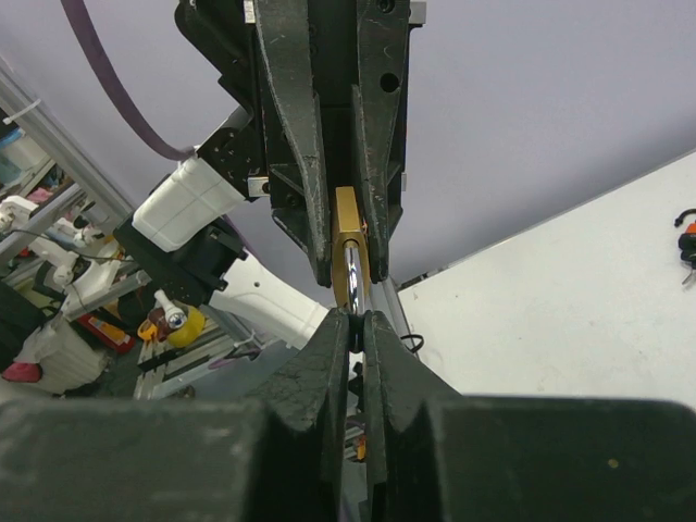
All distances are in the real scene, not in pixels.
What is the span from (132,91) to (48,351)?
7.082 feet

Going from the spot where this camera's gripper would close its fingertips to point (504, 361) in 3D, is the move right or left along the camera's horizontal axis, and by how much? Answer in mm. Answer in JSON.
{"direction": "right", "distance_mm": 217}

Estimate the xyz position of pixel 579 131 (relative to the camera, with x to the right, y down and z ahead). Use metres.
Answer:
(0.381, -0.214, 0.761)

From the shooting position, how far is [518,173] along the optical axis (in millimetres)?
797

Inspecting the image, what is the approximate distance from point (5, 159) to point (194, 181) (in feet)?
9.152

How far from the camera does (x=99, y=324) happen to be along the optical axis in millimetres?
2514

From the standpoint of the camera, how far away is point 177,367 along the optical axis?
997 mm

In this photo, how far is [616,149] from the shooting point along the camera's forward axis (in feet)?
2.591

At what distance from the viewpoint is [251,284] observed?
551mm

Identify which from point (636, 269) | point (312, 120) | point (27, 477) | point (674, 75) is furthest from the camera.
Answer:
point (674, 75)

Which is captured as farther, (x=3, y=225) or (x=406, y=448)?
(x=3, y=225)

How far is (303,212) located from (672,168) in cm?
79.2

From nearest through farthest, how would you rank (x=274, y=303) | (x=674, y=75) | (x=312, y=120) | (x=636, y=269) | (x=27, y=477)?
1. (x=27, y=477)
2. (x=312, y=120)
3. (x=274, y=303)
4. (x=636, y=269)
5. (x=674, y=75)

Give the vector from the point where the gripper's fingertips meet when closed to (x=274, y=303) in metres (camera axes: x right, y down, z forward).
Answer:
(-0.088, 0.032, 0.406)

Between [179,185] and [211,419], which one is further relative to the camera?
[179,185]

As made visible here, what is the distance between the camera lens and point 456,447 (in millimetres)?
32

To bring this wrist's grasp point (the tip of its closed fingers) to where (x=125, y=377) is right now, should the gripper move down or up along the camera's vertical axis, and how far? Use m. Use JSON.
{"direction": "down", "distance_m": 0.585}

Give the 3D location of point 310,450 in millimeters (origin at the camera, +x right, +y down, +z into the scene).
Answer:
(-5, 24, 60)

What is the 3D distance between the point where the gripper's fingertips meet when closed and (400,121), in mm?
106

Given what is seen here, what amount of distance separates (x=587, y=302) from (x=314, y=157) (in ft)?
1.999

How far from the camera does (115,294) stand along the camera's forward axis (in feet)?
4.434

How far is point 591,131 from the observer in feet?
2.505

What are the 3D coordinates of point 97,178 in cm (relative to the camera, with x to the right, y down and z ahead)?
(-34.8, -11.4, 66.7)

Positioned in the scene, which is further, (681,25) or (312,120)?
(681,25)

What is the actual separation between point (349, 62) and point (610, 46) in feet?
2.180

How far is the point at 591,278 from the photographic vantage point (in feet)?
2.245

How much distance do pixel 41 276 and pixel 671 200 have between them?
1691mm
